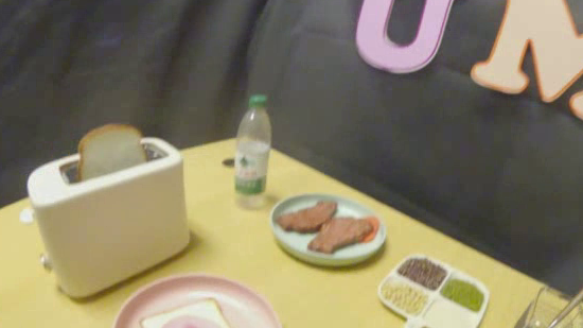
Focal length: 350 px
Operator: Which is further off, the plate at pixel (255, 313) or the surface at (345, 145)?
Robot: surface at (345, 145)
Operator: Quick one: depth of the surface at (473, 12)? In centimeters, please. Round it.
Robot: 59
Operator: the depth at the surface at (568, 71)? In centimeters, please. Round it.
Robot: 47
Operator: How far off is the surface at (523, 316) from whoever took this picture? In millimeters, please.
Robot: 360
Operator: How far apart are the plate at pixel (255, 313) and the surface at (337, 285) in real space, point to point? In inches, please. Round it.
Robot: 6
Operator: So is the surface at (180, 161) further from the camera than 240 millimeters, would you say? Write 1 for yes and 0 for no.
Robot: 1
